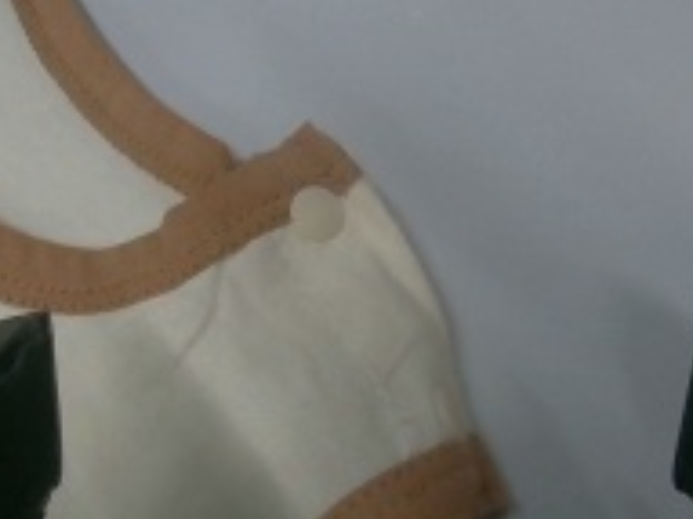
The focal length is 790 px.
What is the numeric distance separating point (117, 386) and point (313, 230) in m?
0.04

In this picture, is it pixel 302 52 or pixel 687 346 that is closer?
pixel 687 346

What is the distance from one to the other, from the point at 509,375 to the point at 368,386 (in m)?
0.02

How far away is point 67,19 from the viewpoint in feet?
0.51

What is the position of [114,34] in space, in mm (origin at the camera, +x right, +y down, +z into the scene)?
(-45, -43, 153)

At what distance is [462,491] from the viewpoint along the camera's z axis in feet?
0.36

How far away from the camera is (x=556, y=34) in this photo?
151 millimetres

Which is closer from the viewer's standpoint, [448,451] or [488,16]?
[448,451]

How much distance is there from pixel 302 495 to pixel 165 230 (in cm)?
5.0

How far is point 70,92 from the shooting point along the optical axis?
0.15m

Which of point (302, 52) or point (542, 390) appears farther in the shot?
point (302, 52)

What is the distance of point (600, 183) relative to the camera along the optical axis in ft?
0.44

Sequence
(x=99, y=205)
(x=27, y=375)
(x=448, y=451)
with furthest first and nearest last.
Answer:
1. (x=99, y=205)
2. (x=448, y=451)
3. (x=27, y=375)

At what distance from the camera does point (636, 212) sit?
132 mm

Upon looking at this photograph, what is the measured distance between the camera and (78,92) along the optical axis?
0.15m

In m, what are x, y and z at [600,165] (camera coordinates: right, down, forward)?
(0.042, -0.016, 0.137)

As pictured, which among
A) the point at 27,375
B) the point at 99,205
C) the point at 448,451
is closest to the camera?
the point at 27,375

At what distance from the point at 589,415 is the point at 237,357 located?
0.173 ft

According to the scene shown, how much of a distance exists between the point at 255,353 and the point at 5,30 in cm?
8.7

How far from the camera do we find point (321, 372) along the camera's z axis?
4.71 inches

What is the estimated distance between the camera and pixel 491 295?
125 mm

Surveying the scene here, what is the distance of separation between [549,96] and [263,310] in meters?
0.06

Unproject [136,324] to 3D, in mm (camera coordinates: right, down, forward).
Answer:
(-34, 10, 123)
